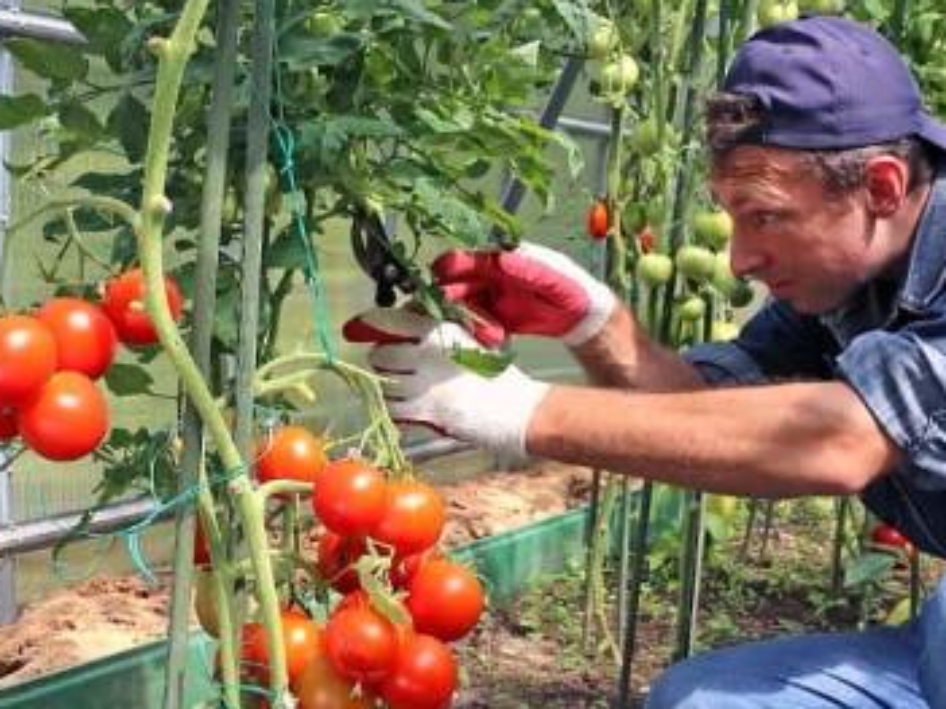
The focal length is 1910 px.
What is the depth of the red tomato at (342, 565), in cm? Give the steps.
Opposite edges: (351, 536), (340, 592)
True size ≈ 5.0 cm
Size in pixels = √((351 - 340)² + (592 - 536)²) = 57 px
Depth = focal length · true size / size in pixels = 1910 · 5.0 / 57 = 167.5 cm
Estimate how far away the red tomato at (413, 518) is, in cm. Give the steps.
Opposite edges: (426, 483), (396, 558)
True size ≈ 6.8 cm
Size in pixels = √((426 - 396)² + (558 - 483)²) = 81 px
Depth = focal length · true size / size in pixels = 1910 · 6.8 / 81 = 160.3 cm
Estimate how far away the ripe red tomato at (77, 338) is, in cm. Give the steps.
Opposite edges: (62, 297), (98, 379)
True size ≈ 7.5 cm
Size in pixels = √((98 - 62)² + (379 - 297)²) = 90 px
Depth = focal length · true size / size in pixels = 1910 · 7.5 / 90 = 159.2 cm
